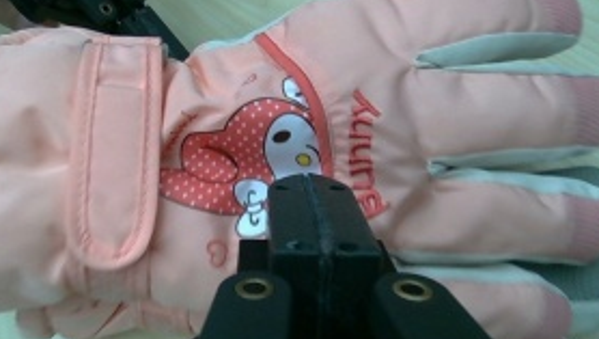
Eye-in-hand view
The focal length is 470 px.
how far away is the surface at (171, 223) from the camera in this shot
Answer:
Roughly 9.8 cm
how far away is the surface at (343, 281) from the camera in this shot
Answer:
Roughly 7.6 cm
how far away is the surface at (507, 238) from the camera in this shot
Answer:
Roughly 11.6 cm
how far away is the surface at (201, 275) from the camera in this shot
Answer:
Roughly 9.9 cm
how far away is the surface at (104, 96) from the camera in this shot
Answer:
Roughly 11.6 cm
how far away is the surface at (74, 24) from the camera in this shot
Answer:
Roughly 19.0 cm
